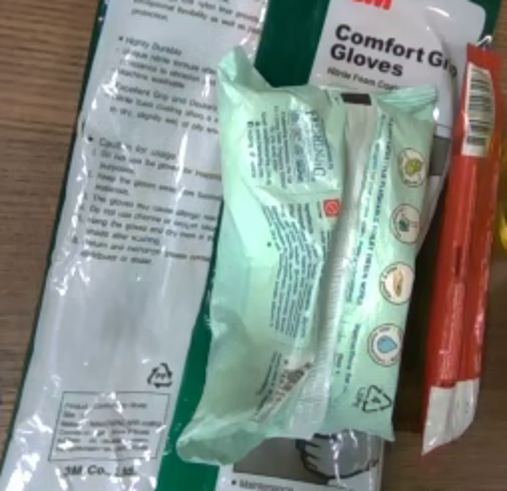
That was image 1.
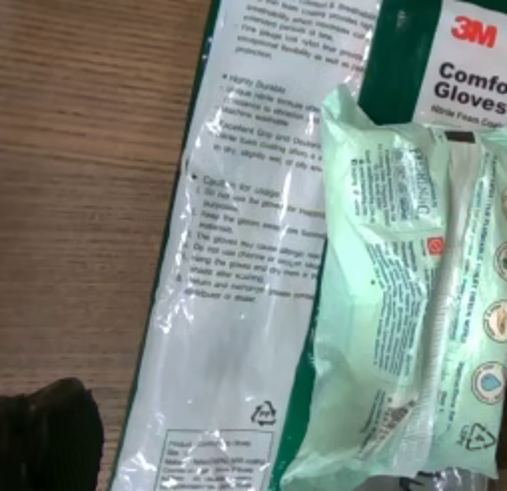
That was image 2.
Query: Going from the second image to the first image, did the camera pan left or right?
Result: right
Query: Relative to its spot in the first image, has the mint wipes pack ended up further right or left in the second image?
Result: right
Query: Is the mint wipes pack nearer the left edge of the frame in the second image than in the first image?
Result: no
